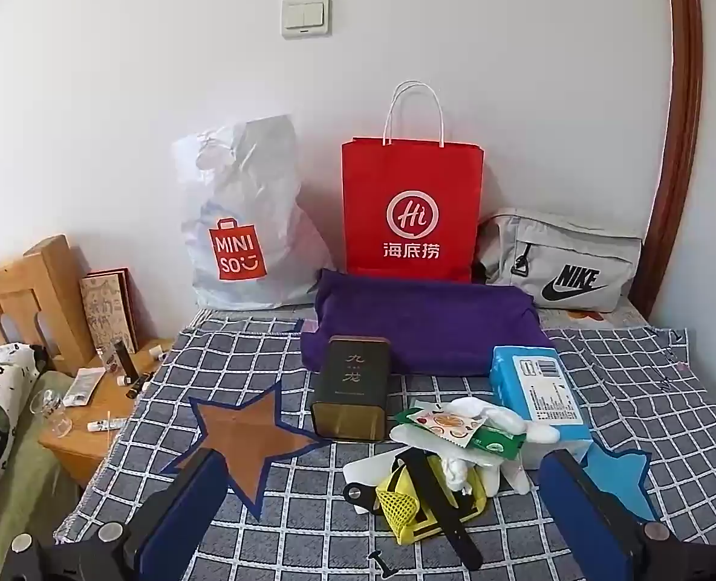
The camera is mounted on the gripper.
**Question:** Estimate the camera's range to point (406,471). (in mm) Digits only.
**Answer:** 299

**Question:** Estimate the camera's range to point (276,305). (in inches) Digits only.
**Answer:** 24.7

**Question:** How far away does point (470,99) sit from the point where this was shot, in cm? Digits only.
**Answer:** 61.9

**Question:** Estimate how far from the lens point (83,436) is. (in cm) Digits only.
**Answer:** 57.8

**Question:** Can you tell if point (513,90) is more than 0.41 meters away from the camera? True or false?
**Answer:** true

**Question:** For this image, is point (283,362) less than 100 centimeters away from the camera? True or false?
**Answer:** true

